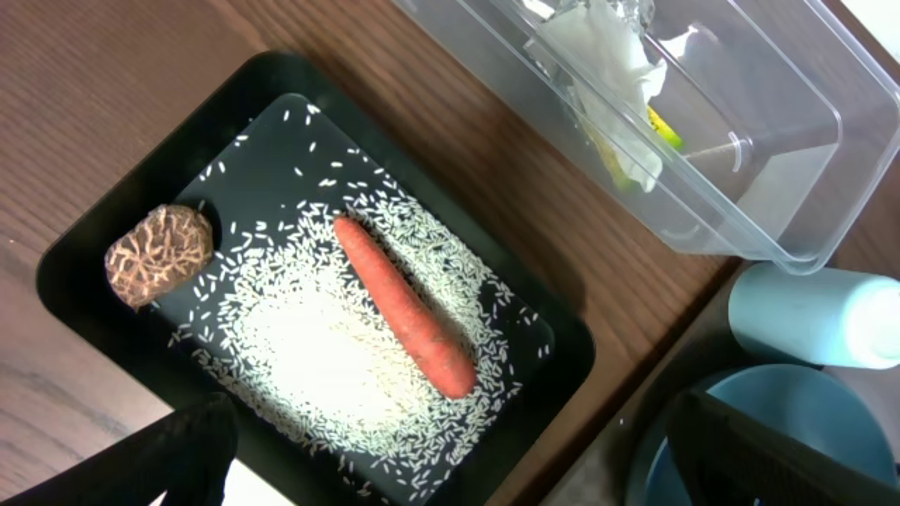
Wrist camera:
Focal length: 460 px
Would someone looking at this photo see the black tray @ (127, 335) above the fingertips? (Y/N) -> Y
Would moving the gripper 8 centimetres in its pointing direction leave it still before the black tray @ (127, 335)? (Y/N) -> Y
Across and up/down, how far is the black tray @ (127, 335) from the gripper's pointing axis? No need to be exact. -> 19 centimetres to the left, 9 centimetres down
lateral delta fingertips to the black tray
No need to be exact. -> 19 centimetres to the left
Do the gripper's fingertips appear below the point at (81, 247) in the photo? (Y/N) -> Y
